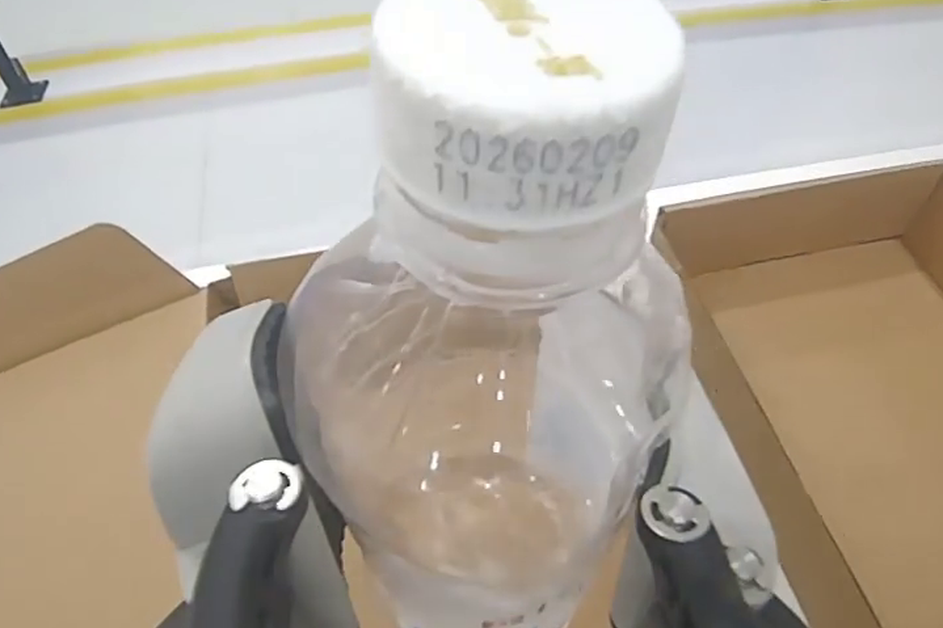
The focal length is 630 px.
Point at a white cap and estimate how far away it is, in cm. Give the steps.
Location: (523, 79)
Opposite edges: (374, 91), (678, 91)
Size in pixels = 678 - 374 = 304 px
Real size ~ 3.4 cm
Depth = focal length * real size / size in pixels = 630 * 3.4 / 304 = 7.0 cm
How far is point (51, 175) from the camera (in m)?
1.783
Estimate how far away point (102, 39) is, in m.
2.027
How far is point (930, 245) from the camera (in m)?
0.424
